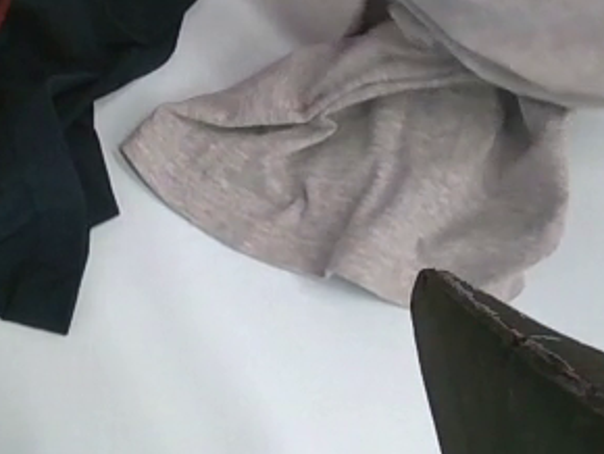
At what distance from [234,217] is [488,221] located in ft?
0.389

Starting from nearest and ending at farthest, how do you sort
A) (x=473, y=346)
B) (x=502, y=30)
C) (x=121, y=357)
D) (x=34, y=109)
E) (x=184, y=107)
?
(x=473, y=346), (x=502, y=30), (x=34, y=109), (x=121, y=357), (x=184, y=107)

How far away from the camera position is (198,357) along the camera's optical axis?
1.253ft

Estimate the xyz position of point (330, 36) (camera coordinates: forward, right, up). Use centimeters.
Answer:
(45.7, 1.5, 10.7)

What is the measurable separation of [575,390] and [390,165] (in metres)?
0.307

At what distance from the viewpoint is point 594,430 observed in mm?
90

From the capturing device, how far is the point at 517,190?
372 mm

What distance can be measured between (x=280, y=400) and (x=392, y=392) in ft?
0.170

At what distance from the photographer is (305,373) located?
385 mm

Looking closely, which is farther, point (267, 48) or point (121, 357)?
point (267, 48)

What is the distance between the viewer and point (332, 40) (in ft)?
1.493

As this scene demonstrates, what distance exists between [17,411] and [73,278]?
0.219 feet

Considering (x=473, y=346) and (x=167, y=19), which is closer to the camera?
(x=473, y=346)

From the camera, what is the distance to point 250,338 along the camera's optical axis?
1.274 ft

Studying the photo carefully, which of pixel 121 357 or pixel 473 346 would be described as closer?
pixel 473 346

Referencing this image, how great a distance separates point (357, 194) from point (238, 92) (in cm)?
8.3

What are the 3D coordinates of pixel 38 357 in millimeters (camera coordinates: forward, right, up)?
(373, -124, -62)

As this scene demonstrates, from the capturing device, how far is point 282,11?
1.514ft

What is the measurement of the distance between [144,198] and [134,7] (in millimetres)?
108

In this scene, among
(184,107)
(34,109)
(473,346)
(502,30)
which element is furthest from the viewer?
(184,107)

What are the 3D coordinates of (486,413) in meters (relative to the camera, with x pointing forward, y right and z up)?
(0.120, 0.025, -0.026)

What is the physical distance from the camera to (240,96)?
1.377 ft

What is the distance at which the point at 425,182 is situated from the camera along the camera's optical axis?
1.295 ft
